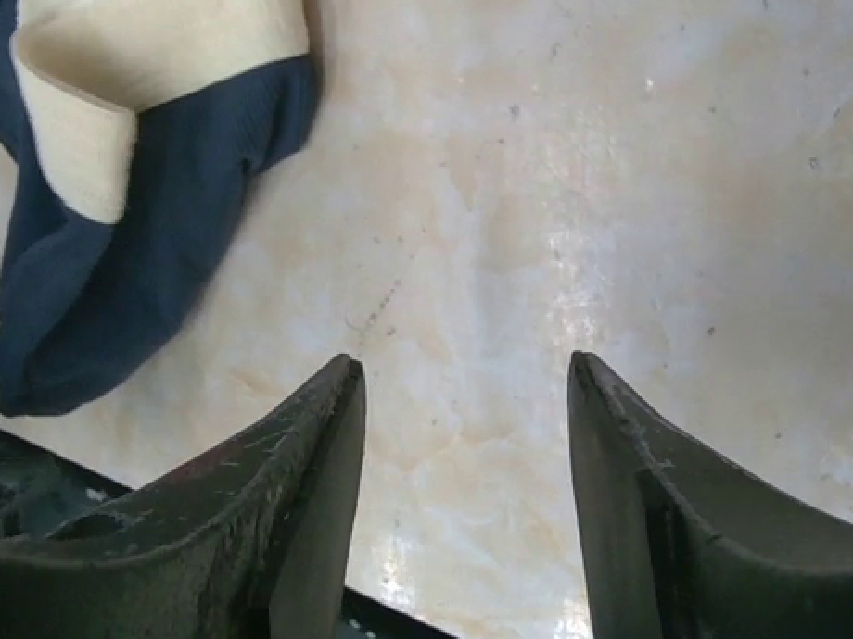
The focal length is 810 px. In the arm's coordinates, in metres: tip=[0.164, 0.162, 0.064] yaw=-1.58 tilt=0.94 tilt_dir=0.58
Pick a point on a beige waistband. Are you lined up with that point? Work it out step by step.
Beige waistband: pixel (145, 21)
Going straight down, the gripper lands at: (613, 318)
Gap right in the image: about -0.135 m
Gap up in the image: about 0.077 m
Image right, in the arm's axes = (cos(yaw), sin(yaw)) = (cos(-1.58), sin(-1.58)) = (-0.009, -1.000)
Image up, in the arm's axes = (-sin(yaw), cos(yaw)) = (1.000, -0.009)
Move = gap right * image right + gap up * image up = -0.135 * (-0.009, -1.000) + 0.077 * (1.000, -0.009) = (0.078, 0.134) m
Goal = tip + move = (0.164, 0.162) + (0.078, 0.134) = (0.242, 0.296) m
Distance to move = sqrt(0.078^2 + 0.134^2) = 0.155 m
Lined up (within 0.02 m)? 0.155 >= 0.02, so no
